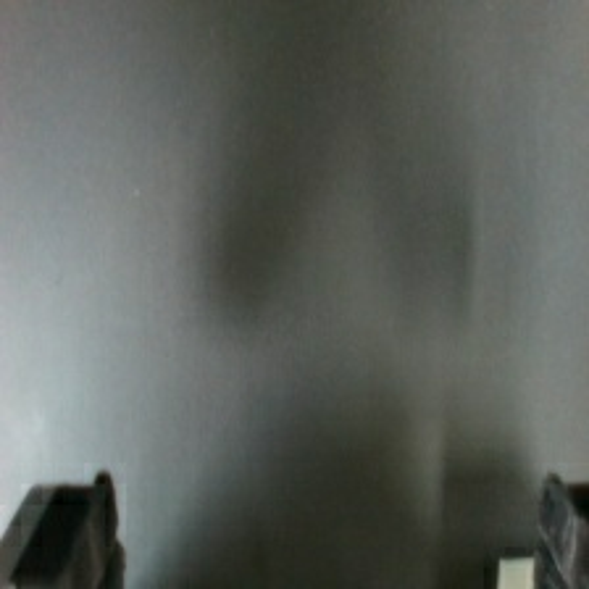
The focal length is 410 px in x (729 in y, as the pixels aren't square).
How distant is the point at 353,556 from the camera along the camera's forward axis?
0.12 meters

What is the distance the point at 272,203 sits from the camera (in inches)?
3.79

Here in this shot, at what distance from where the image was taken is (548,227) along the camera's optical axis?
99 millimetres

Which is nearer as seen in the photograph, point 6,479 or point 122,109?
point 122,109

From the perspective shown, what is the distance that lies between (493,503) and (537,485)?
12mm

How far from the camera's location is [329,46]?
8.9 centimetres

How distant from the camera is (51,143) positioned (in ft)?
0.30

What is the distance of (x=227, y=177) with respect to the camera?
0.10 m

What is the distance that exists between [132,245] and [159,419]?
1.06 inches

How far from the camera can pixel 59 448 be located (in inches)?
4.32

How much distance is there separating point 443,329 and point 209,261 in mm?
58

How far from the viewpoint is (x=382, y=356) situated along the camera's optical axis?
0.345 ft

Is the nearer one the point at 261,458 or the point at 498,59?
the point at 498,59

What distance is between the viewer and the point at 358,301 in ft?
0.33

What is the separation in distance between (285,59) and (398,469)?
67 mm

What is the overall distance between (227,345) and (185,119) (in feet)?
0.11

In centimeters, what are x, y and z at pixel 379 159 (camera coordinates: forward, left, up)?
(9.5, -1.9, 1.7)

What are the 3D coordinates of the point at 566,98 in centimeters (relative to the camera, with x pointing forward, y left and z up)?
(9.2, -5.9, 2.4)

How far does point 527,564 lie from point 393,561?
0.04 m

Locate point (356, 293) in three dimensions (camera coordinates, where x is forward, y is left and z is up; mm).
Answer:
(101, -14, 0)
